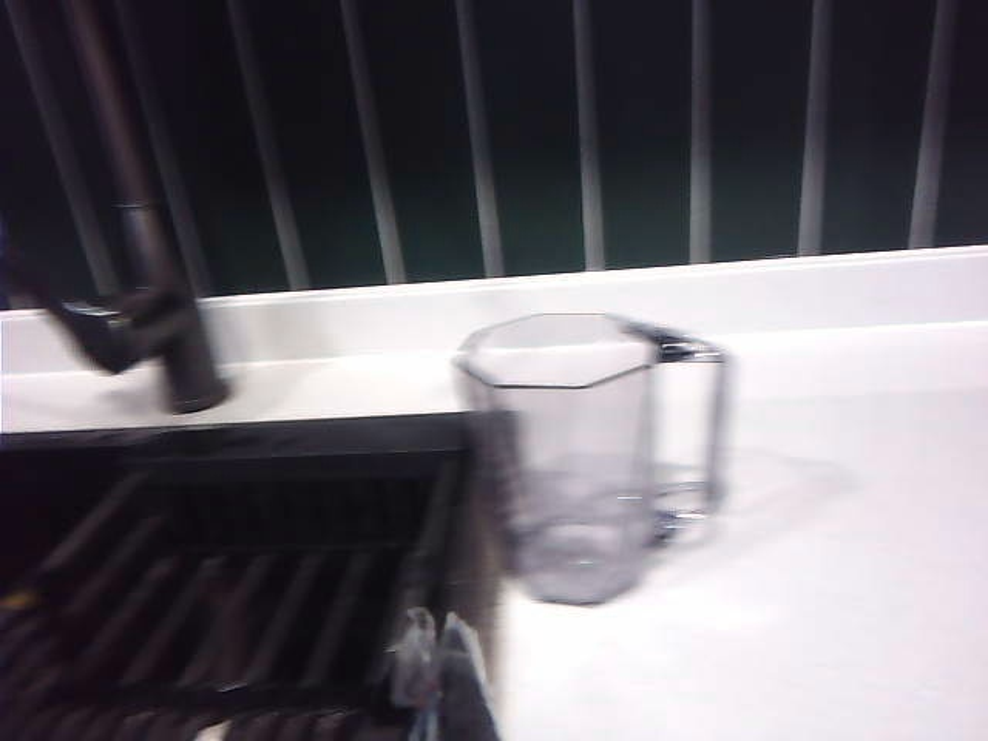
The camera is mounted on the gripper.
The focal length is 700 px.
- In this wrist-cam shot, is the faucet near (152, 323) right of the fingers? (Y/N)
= N
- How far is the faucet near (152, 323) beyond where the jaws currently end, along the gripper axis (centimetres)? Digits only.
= 33
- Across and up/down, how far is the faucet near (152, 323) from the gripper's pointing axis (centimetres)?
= 22 left; 13 down
